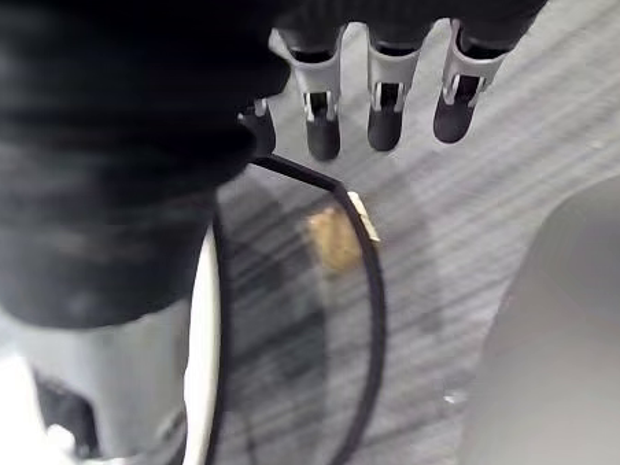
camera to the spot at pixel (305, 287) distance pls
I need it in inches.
The camera is separated from the spot at pixel (305, 287) by 28.8 inches.
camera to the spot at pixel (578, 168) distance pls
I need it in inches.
The camera is separated from the spot at pixel (578, 168) by 22.1 inches.
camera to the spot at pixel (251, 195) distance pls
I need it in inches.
The camera is separated from the spot at pixel (251, 195) by 31.7 inches.
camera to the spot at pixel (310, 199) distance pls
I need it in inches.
The camera is separated from the spot at pixel (310, 199) by 29.3 inches.
